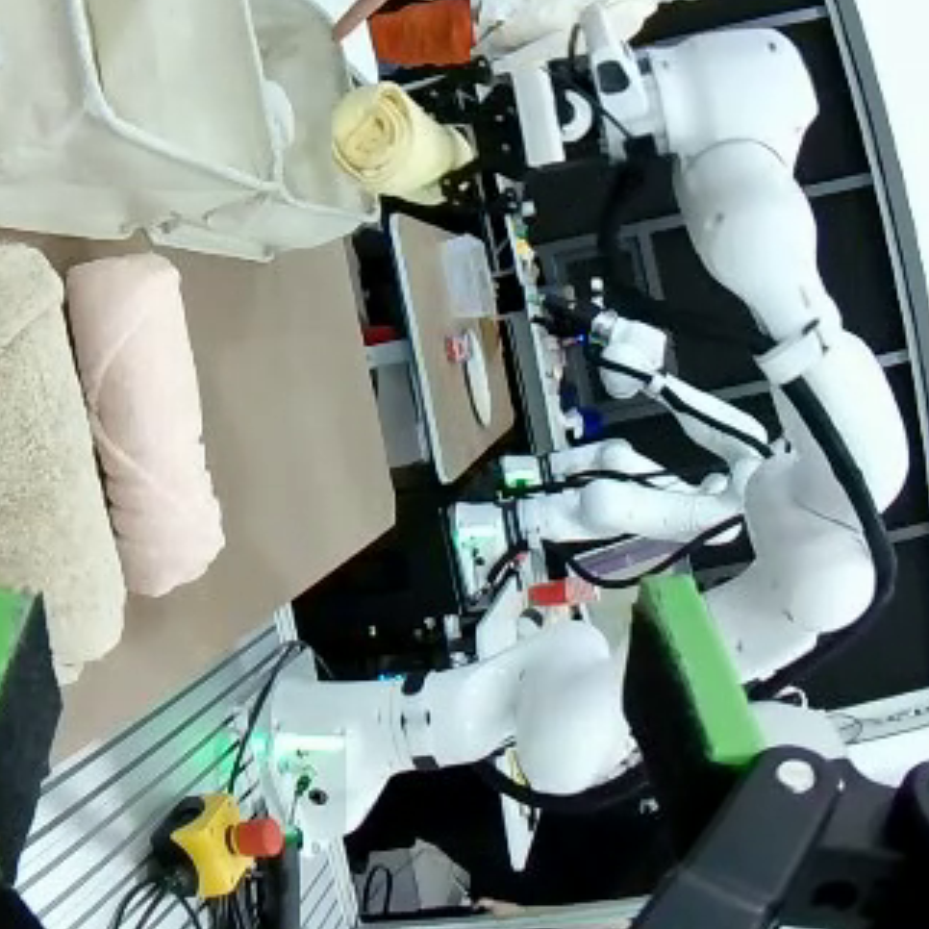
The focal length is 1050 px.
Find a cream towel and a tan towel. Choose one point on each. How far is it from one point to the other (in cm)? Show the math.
Cream towel: pixel (145, 419), depth ≈ 64.0 cm
Tan towel: pixel (1, 445), depth ≈ 46.5 cm
Offset across the image ≈ 3.8 cm
Depth offset = 64.0 − 46.5 = 17.5 cm
Straight-line distance = √(offset across the image² + depth offset²) = √(3.8² + 17.5²) = 17.9 cm
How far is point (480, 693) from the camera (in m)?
1.082
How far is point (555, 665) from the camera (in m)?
1.038
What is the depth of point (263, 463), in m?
0.936
